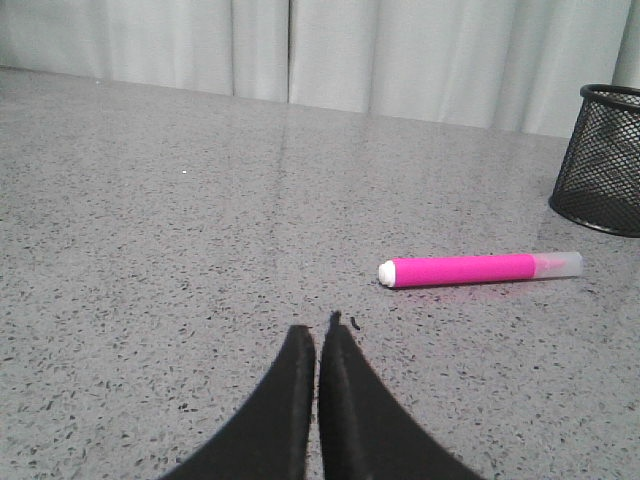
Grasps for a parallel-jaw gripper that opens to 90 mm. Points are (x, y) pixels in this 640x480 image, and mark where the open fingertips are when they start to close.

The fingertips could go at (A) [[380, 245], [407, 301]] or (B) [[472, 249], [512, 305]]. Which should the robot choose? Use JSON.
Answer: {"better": "B", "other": "off_balance"}

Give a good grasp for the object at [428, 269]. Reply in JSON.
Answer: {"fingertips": [[450, 252], [508, 304]]}

